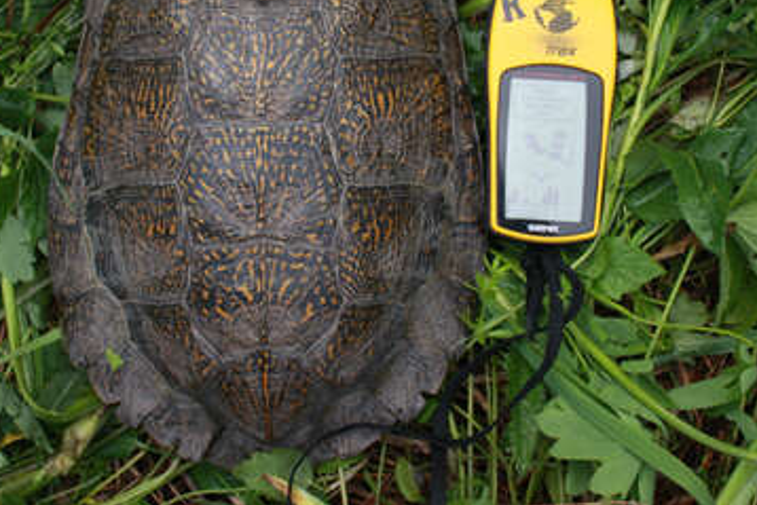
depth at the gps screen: 14 in
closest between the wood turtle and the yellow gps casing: The wood turtle
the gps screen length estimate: 2 in
